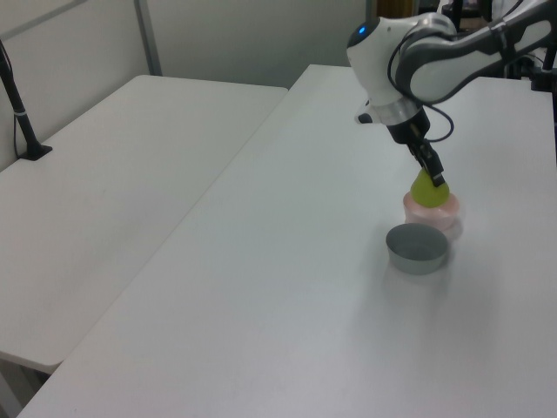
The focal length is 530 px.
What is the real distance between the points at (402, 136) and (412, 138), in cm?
2.0
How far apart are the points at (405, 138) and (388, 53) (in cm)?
17.4
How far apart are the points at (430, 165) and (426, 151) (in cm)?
2.7
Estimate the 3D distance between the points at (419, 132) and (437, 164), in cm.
6.9
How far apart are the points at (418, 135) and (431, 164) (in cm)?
5.9
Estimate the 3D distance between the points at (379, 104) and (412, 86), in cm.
13.7
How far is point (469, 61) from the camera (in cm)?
78.7
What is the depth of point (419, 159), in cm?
102.8
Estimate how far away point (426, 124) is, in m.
0.99
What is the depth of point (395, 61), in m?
0.90
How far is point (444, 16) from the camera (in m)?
0.88
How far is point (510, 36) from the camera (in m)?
0.76
